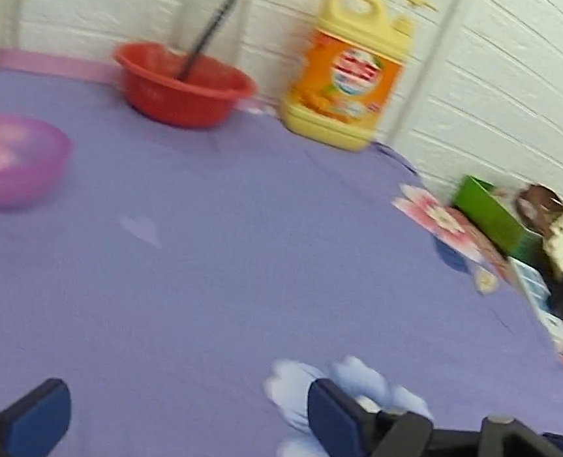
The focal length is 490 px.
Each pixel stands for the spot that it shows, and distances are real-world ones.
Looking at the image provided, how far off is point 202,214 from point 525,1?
0.785 meters

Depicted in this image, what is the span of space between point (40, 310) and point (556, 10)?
1.039 meters

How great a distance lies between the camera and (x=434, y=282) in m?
0.494

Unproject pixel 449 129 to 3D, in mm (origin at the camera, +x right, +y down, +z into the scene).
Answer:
(338, -199, 918)

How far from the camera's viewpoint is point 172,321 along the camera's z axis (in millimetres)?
309

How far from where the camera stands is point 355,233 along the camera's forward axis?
20.22 inches

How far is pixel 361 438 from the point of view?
10.8cm

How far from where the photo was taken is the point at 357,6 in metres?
0.658

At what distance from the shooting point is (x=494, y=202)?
0.924 metres

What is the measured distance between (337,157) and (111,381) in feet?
1.654

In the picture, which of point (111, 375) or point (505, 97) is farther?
point (505, 97)

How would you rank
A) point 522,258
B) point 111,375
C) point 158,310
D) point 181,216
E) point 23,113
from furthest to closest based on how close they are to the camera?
point 522,258, point 23,113, point 181,216, point 158,310, point 111,375

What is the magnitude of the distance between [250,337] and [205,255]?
0.086m

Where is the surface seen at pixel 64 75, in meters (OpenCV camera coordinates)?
(-0.286, -0.215, 0.593)

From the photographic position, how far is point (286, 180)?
21.78 inches

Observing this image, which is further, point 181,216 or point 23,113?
point 23,113

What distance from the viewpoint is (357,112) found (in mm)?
699

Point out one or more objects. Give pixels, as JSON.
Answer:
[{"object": "purple bowl", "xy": [12, 158]}]
